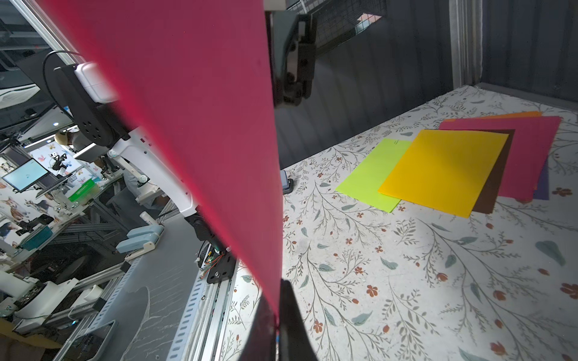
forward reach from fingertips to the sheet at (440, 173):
29.4 cm
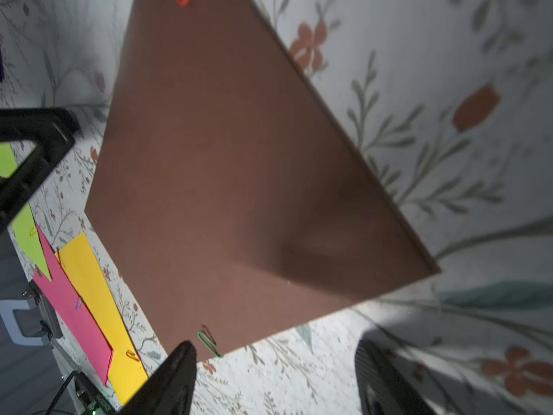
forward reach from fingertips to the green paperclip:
4.9 cm
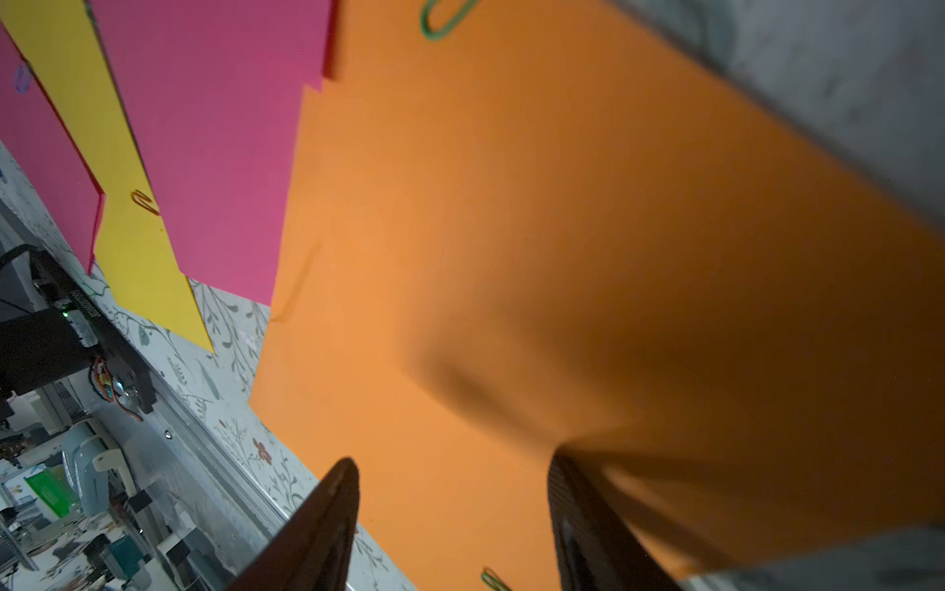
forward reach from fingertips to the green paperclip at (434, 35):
2.1 cm
